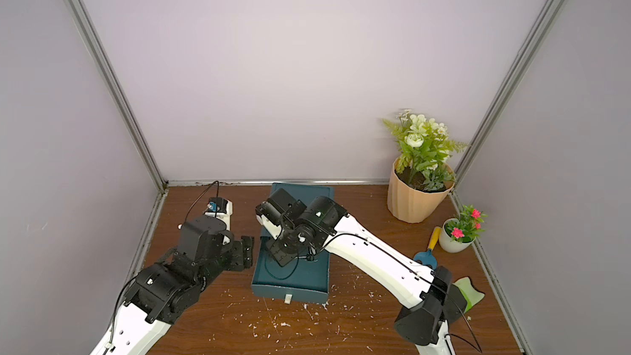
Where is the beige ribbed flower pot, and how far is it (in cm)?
(407, 204), 102.0 cm
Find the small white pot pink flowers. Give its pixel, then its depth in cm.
(455, 237), 93.2 cm
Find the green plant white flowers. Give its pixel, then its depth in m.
(426, 145), 0.914 m
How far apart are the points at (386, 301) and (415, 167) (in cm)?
43.9
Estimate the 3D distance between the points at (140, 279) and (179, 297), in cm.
6.8
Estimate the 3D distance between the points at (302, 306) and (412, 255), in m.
0.41
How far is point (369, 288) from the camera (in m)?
0.95
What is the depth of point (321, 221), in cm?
52.6
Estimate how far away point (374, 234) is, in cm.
53.2
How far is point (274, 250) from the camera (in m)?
0.69
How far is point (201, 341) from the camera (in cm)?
85.6
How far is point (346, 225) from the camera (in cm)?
53.3
